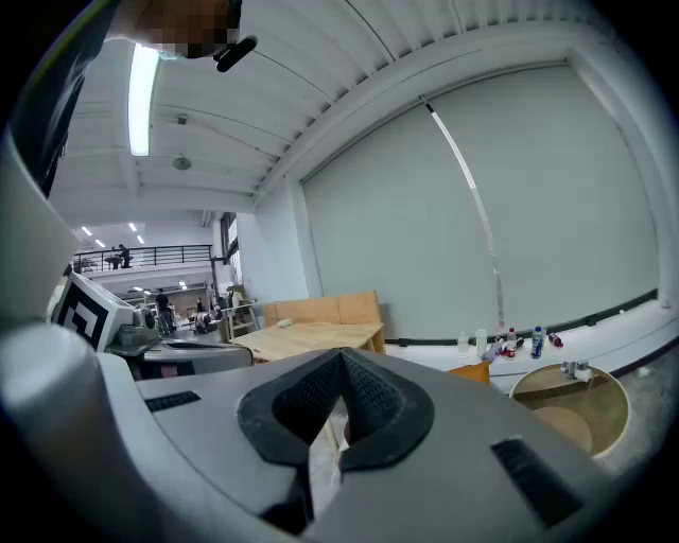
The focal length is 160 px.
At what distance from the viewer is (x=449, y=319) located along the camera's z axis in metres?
1.096

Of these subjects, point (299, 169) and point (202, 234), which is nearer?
point (299, 169)

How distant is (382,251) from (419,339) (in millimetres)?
854

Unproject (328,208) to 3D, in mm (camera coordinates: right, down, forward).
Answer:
(-157, -706, 1782)

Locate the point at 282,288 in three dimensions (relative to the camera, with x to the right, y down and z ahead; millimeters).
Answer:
(-839, 281, 2184)

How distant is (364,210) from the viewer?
4.898 feet

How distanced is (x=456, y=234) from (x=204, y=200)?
128.53 inches

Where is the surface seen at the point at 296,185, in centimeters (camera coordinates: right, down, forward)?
(-62.2, -115.6, 200.6)

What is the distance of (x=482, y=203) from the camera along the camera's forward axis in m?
0.879

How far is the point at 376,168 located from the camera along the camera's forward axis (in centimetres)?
136.6

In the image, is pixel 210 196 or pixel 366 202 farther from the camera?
pixel 210 196

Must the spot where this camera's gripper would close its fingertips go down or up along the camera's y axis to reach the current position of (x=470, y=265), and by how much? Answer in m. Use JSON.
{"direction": "up", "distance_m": 0.079}

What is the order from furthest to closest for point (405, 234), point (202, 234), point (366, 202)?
point (202, 234), point (366, 202), point (405, 234)

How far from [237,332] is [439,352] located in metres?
3.291

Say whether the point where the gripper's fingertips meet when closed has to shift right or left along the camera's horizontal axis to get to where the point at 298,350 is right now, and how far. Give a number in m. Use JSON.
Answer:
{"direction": "left", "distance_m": 0.274}

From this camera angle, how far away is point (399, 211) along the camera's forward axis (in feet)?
4.201

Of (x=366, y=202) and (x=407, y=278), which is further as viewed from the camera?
(x=366, y=202)

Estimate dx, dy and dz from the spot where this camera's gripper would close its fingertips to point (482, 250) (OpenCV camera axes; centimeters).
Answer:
(100.0, -18.4, 81.1)

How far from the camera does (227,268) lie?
5131 mm

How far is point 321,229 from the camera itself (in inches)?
73.72

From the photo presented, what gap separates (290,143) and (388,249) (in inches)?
71.14

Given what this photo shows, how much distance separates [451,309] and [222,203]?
3330mm

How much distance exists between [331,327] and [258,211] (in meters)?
2.378

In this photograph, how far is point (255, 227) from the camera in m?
2.675

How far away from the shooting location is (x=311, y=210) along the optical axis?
1968mm

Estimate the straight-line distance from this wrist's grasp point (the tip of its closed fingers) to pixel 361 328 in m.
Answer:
1.191

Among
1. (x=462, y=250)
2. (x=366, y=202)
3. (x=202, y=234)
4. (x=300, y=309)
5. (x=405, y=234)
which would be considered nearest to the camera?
(x=462, y=250)
